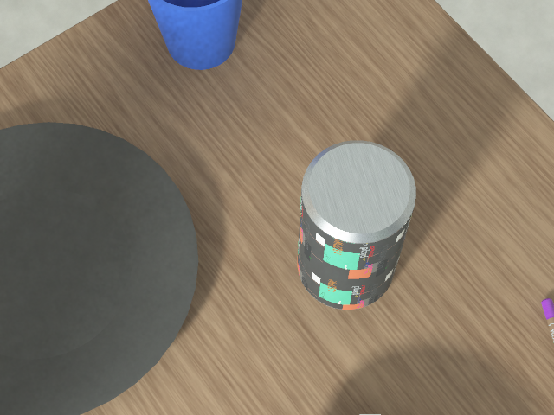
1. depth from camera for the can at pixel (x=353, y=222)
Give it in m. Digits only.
0.578
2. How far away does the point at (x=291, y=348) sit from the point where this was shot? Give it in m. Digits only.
0.674
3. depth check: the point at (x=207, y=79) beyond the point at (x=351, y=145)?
yes
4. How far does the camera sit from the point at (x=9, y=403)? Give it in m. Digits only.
0.643
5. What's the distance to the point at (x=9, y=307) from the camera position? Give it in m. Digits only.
0.681
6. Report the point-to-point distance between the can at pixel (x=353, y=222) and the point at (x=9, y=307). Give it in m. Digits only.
0.250
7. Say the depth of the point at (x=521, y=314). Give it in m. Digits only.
0.684
